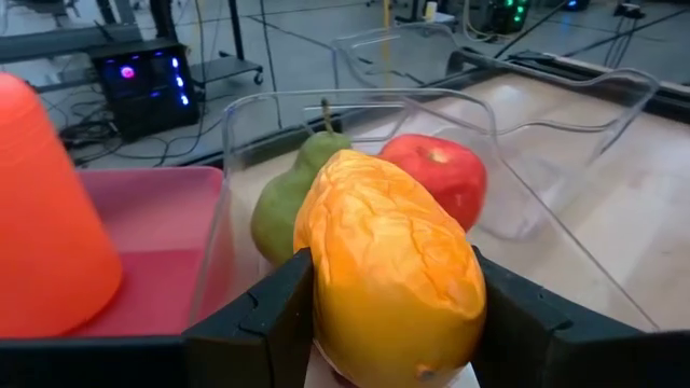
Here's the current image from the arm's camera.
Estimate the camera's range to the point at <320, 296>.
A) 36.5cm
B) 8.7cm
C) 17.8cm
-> B
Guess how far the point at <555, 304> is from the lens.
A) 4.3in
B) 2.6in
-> B
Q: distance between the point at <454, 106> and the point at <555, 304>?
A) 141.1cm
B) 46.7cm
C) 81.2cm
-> B
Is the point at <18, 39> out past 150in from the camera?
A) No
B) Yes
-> A
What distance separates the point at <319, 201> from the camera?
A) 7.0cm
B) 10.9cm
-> B
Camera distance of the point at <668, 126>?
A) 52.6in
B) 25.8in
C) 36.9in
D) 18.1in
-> D
